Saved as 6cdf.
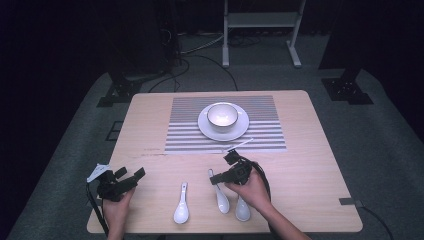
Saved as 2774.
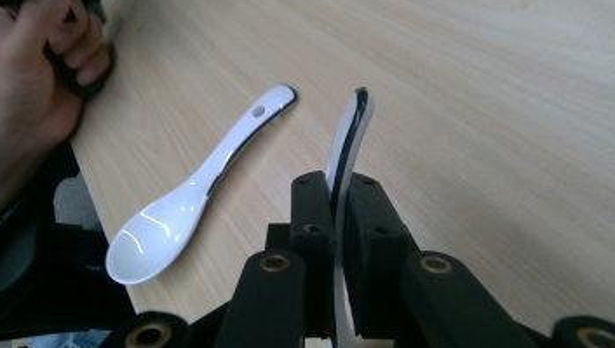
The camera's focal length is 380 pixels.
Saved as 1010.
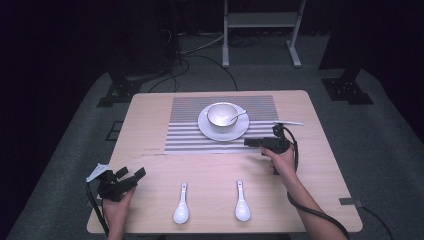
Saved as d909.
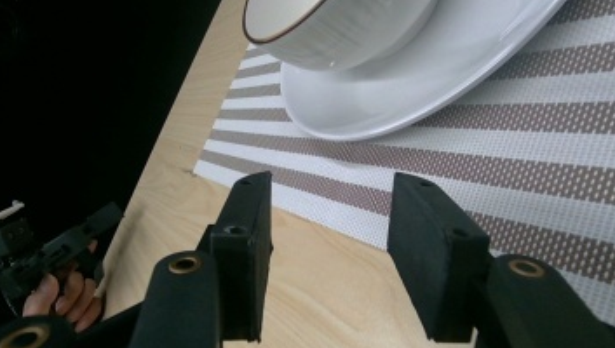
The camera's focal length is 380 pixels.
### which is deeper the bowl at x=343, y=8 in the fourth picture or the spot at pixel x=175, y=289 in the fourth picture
The bowl at x=343, y=8 in the fourth picture

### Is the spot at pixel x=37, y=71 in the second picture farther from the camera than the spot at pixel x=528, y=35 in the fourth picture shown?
Yes

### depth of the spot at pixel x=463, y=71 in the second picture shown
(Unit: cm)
Approx. 15 cm

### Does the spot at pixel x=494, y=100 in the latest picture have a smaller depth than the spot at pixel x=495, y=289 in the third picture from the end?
No

